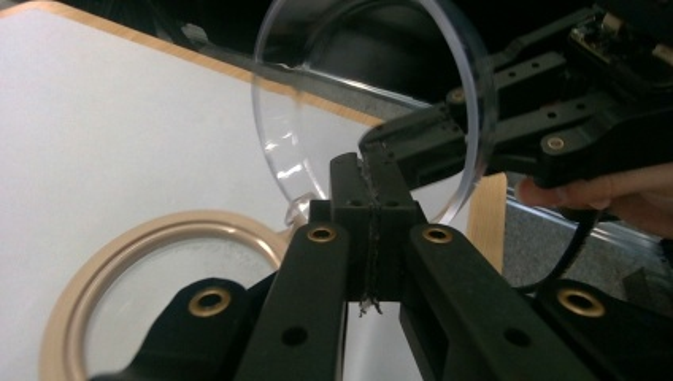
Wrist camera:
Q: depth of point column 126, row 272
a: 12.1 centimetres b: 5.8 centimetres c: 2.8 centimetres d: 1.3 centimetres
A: a
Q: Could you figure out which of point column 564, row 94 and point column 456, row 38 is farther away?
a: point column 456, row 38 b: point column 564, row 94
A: b
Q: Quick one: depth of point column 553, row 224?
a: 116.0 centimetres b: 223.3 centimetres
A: a
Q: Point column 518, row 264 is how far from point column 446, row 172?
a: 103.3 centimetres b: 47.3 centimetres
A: a
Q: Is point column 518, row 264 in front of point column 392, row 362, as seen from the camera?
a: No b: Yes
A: a
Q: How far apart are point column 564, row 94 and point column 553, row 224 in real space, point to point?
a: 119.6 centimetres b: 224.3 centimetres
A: a
